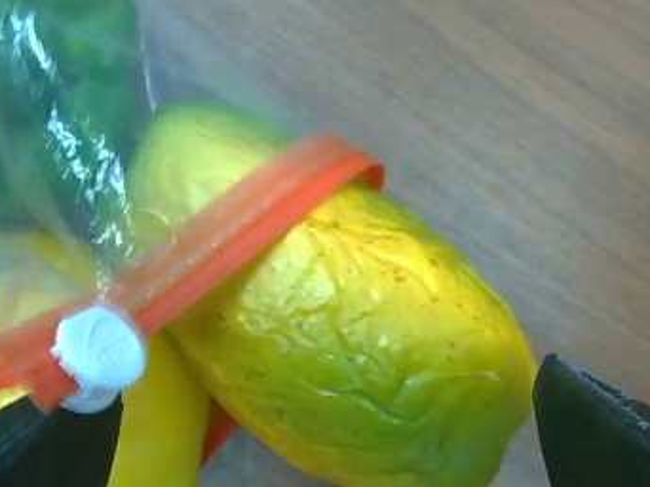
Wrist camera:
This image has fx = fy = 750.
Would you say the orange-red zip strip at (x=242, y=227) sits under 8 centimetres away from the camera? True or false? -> false
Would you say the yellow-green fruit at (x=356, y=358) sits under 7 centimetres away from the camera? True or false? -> false
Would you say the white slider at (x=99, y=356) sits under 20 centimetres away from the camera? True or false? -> true
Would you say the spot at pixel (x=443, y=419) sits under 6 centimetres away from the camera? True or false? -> false
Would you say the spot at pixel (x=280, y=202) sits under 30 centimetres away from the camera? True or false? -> true
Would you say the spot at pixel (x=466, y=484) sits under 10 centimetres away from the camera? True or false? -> false
